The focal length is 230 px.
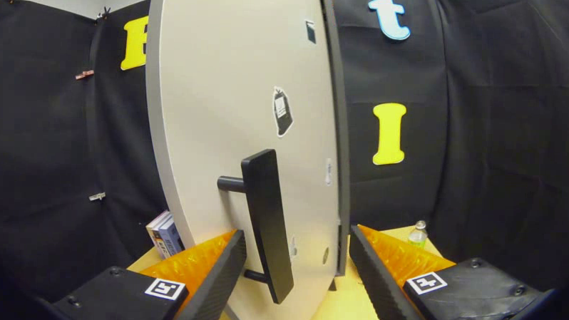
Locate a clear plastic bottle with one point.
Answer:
(417,233)

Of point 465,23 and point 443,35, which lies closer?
point 465,23

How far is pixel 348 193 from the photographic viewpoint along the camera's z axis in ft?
1.516

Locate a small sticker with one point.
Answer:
[282,112]

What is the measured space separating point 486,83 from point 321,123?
900 mm

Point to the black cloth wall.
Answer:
[509, 117]

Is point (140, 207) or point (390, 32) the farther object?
point (140, 207)

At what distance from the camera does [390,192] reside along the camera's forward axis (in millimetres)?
1075

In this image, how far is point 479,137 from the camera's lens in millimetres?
765

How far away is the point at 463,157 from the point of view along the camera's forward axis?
34.35 inches

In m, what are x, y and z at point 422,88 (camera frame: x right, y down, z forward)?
(0.652, -0.372, 0.914)

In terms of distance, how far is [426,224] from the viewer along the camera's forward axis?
112.5 centimetres

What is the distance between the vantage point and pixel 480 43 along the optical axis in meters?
0.614

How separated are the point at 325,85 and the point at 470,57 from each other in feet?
3.004

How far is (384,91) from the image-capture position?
93.6 centimetres

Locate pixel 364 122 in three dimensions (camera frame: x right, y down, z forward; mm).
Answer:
(353, -187, 981)

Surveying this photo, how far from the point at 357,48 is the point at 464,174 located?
0.852 m

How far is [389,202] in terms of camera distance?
1.090m

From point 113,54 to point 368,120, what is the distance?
132.6cm
